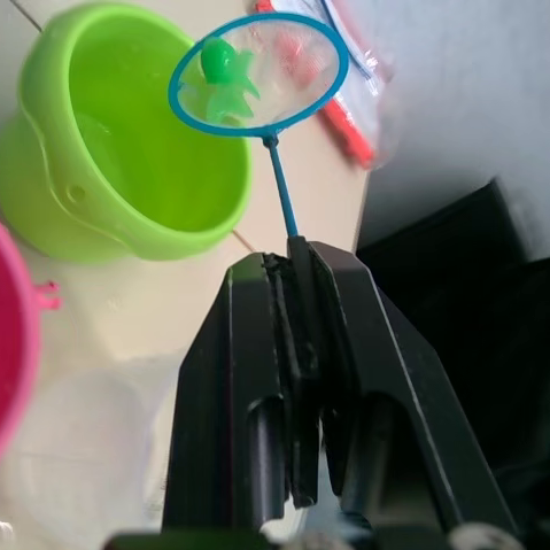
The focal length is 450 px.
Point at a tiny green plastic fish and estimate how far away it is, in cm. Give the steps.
Location: (224, 66)
Edge pixels: (226, 40), (234, 115)
Apparent size = sqrt((234 - 226)^2 + (115 - 40)^2) = 75 px
Physical size ≈ 3.0 cm
Distance = focal length * physical size / apparent size = 450 * 3.0 / 75 = 18.0 cm
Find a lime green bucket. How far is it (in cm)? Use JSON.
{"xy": [71, 157], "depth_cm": 16.7}
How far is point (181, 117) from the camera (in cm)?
18.8
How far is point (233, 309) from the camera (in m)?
0.067
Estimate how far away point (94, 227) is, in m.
0.191
